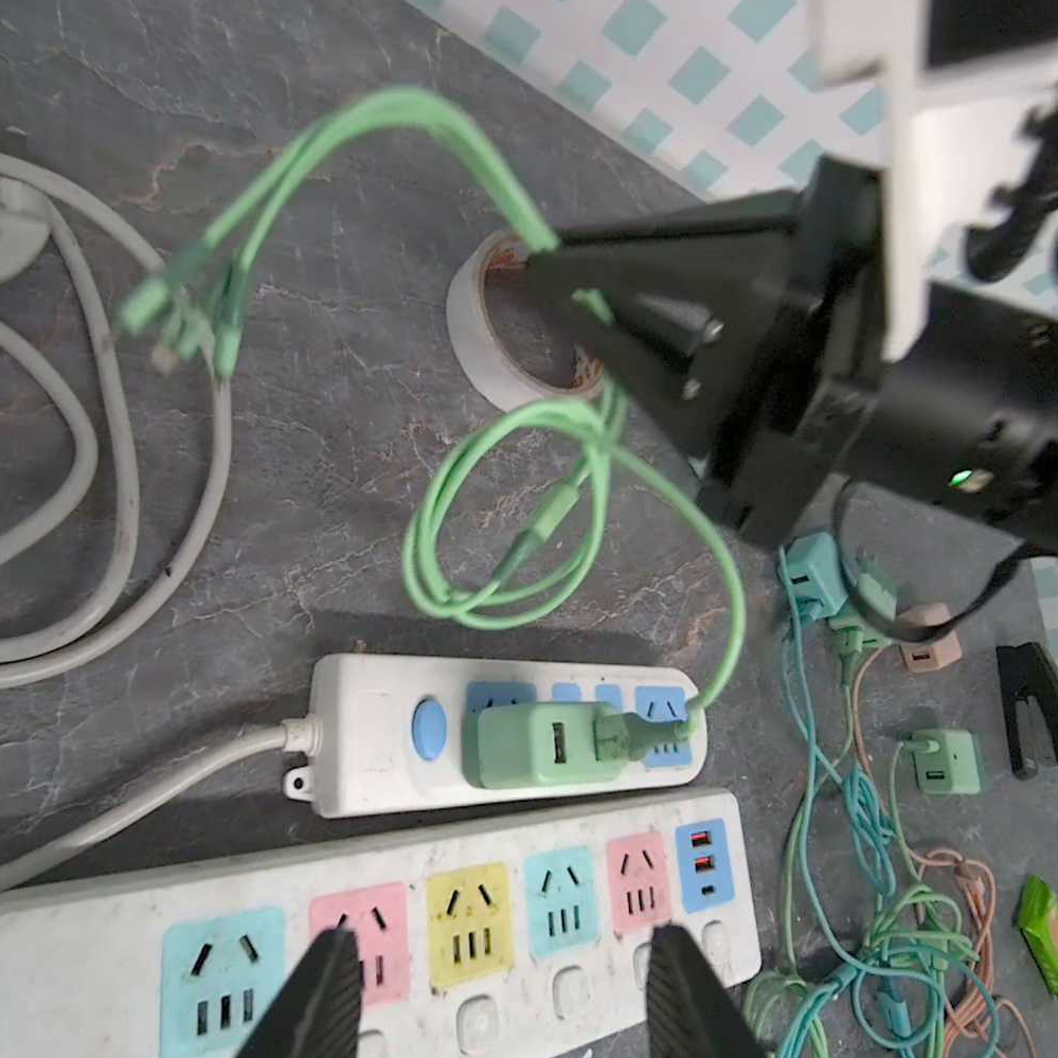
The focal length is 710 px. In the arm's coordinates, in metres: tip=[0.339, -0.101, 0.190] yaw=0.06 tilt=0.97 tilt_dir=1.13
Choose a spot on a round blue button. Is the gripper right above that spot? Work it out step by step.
Round blue button: at (432, 725)
Spot straight below the gripper: (216, 900)
Gap right in the picture ≈ 0.068 m
Gap up in the picture ≈ 0.051 m
Picture right, in the arm's axes = (cos(yaw), sin(yaw)) = (cos(0.06), sin(0.06)) = (0.998, 0.060)
Picture up, in the arm's axes = (-sin(yaw), cos(yaw)) = (-0.060, 0.998)
Move = gap right × picture right + gap up × picture up = 0.068 × (0.998, 0.060) + 0.051 × (-0.060, 0.998) = (0.065, 0.055) m
Goal = tip + move = (0.339, -0.101) + (0.065, 0.055) = (0.404, -0.046) m
Length of the move = √(0.065² + 0.055²) = 0.085 m
Lined up (within 0.02 m)? 0.085 ≥ 0.02, so no
